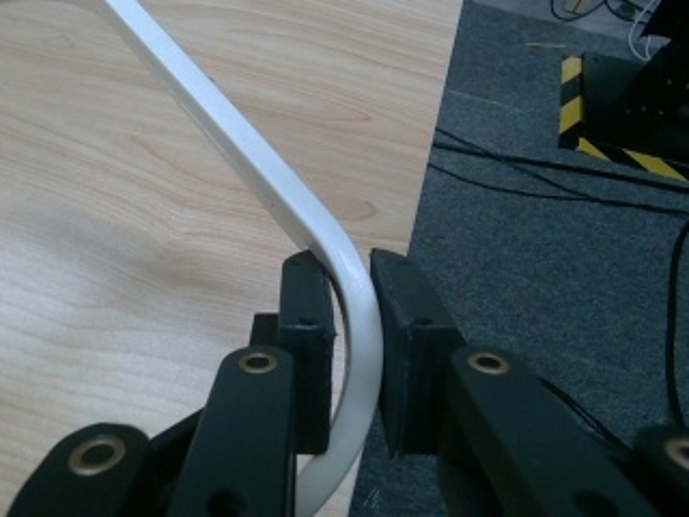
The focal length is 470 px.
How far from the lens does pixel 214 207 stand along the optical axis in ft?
0.779

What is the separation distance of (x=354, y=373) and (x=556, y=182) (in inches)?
44.42

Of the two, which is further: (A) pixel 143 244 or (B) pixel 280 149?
(B) pixel 280 149

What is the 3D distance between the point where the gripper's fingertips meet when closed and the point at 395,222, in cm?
14.0

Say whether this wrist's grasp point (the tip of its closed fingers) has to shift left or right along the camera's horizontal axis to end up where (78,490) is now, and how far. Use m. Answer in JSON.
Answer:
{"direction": "left", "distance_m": 0.029}

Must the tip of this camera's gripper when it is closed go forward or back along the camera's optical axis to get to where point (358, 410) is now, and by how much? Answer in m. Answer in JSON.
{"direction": "back", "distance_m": 0.028}

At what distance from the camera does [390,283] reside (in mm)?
90

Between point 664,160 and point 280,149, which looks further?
point 664,160

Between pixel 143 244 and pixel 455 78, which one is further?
pixel 455 78

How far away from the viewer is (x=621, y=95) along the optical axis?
1207 mm

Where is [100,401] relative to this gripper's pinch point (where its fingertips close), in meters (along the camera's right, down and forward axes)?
(-0.102, 0.054, 0.075)

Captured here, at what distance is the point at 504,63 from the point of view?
4.106 ft

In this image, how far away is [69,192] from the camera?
23.1 cm

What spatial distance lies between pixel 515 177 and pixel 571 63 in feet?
1.441

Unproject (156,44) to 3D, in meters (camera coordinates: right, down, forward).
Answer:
(-0.043, -0.049, 0.103)

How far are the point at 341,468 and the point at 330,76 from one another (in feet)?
0.845

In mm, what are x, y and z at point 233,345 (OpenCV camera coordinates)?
(-50, 39, 207)

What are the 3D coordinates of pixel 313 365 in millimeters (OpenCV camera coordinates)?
(-5, 17, 76)

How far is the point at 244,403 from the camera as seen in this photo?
61mm

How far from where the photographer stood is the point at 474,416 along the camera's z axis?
6.3 cm

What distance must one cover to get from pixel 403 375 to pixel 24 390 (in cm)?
18.4

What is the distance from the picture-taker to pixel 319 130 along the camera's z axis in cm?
27.0

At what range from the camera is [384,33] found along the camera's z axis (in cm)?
31.7

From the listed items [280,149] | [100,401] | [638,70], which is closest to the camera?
[100,401]

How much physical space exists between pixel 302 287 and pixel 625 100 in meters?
1.373

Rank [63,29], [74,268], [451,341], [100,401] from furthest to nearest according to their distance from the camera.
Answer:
[63,29], [74,268], [100,401], [451,341]

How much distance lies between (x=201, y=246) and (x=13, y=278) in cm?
8.8
